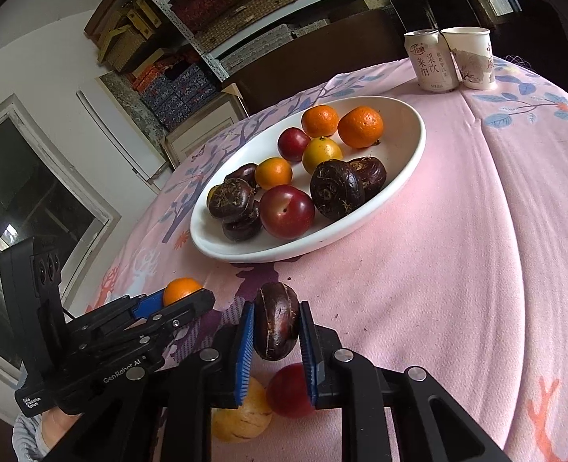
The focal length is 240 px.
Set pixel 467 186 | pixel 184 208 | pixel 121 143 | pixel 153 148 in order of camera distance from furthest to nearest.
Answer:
pixel 153 148, pixel 121 143, pixel 184 208, pixel 467 186

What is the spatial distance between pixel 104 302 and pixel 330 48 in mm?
1190

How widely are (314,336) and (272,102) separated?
1.232 metres

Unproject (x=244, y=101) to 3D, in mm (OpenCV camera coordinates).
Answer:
(-197, -664, 1114)

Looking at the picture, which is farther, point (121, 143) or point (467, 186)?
point (121, 143)

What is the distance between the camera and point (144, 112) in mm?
1317

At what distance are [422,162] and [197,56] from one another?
1.425 meters

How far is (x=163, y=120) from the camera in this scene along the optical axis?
1395mm

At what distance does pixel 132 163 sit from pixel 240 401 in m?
1.574

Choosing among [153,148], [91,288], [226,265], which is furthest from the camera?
[153,148]

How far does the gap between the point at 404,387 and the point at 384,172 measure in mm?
145

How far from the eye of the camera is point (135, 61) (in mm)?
1086

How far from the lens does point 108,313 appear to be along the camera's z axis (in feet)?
0.529

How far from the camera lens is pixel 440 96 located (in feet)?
0.786

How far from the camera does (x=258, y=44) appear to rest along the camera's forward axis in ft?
3.084

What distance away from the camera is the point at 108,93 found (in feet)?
3.469

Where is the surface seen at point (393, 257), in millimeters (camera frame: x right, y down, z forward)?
(69, 16, 143)

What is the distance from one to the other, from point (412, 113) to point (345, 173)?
0.353 ft

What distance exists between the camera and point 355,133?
0.685 feet

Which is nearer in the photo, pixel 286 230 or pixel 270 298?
pixel 270 298

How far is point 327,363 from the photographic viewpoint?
0.251 ft

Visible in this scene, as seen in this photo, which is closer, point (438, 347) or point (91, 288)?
point (438, 347)

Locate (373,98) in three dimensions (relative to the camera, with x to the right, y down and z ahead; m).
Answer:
(0.105, -0.156, 0.244)
